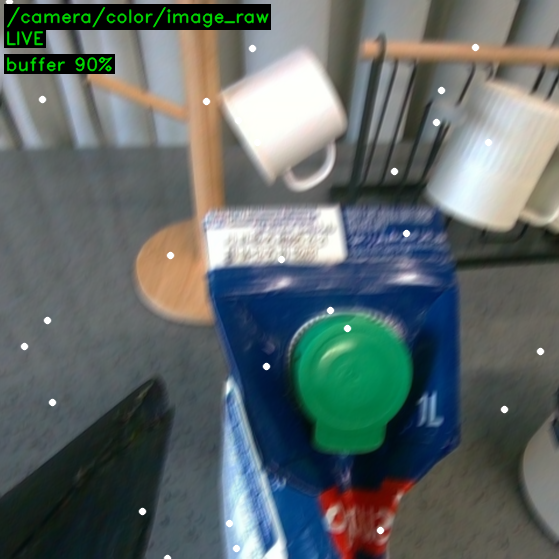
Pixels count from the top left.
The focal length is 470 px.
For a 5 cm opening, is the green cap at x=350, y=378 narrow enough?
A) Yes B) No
A
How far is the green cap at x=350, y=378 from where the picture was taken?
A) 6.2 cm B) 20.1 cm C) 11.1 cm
C
